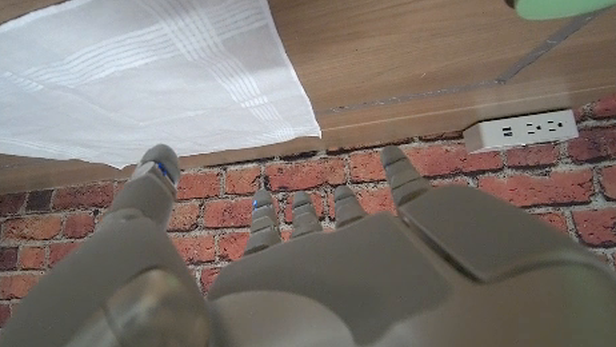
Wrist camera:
foreground pick, the surface at <442, 24> vs the surface at <99, 160>:
the surface at <442, 24>
the surface at <322, 112> to the surface at <536, 51> straight line:
8 inches
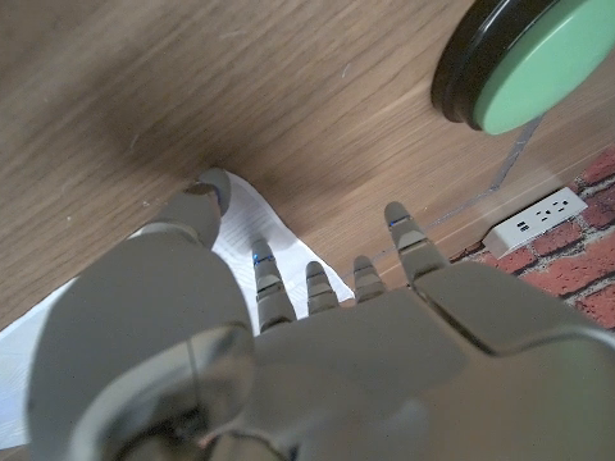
foreground pick, the surface at <17, 53> vs the surface at <405, 110>:
the surface at <17, 53>
the surface at <411, 41> to the surface at <22, 188> straight line:
7 inches
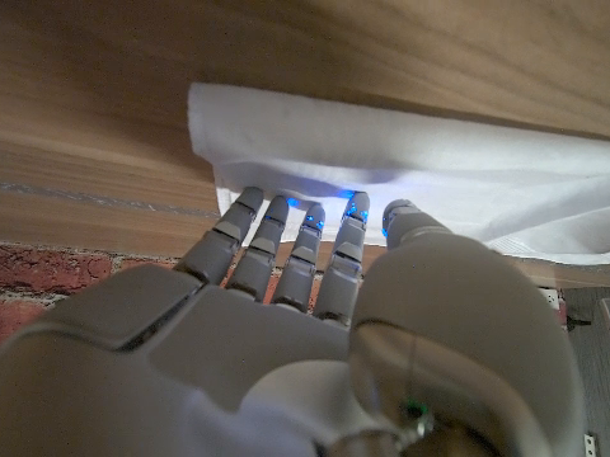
foreground pick, the surface at <431, 127> vs the surface at <198, 215>:
the surface at <431, 127>
the surface at <463, 146> to the surface at <198, 215> straight line:
8 inches
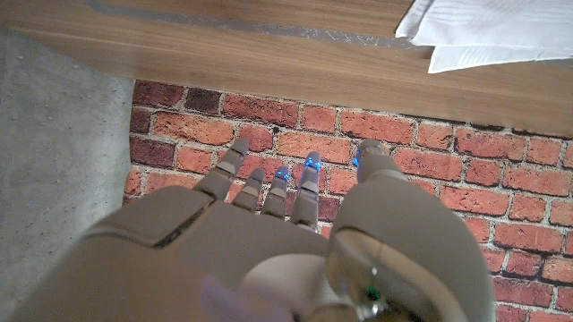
foreground pick, the surface at <474, 85> vs the surface at <88, 55>:
the surface at <474, 85>
the surface at <327, 103> to the surface at <315, 81> straight line:
5 inches
